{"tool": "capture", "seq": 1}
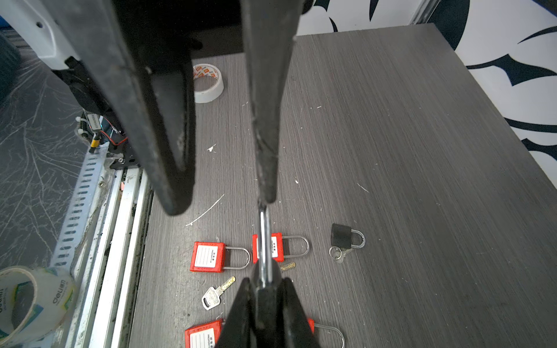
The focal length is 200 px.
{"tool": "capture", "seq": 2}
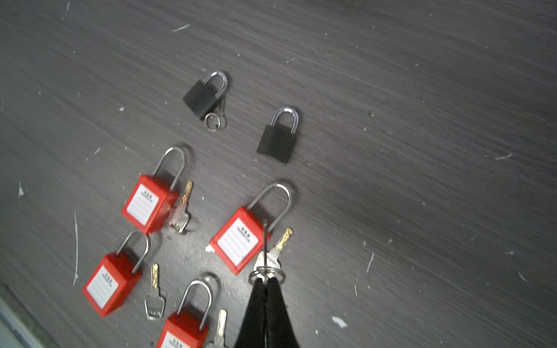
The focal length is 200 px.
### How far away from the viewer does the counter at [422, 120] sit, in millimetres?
roughly 176 mm

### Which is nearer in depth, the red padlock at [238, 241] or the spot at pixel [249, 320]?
the spot at pixel [249, 320]

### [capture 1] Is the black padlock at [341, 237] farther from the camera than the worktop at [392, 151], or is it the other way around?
the worktop

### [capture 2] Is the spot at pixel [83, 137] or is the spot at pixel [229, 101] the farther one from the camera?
the spot at pixel [83, 137]

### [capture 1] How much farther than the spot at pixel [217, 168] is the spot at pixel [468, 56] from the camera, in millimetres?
roughly 106 mm

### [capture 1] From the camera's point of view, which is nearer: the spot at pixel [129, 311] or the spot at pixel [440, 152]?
the spot at pixel [129, 311]

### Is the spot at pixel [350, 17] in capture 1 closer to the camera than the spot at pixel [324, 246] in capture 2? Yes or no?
no

